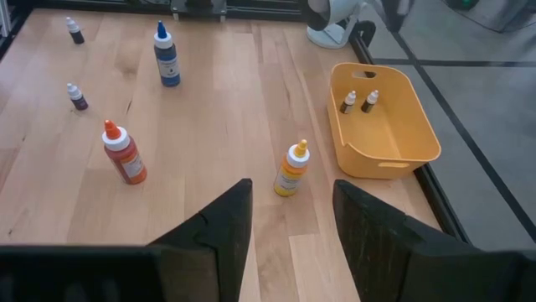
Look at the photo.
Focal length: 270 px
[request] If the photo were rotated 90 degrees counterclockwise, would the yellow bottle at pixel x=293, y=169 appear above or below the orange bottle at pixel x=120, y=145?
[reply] above
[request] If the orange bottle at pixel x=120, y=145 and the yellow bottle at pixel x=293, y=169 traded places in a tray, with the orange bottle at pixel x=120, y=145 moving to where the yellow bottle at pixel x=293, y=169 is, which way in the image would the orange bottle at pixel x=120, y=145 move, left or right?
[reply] right
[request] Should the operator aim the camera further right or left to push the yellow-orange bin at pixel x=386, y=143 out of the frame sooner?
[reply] left
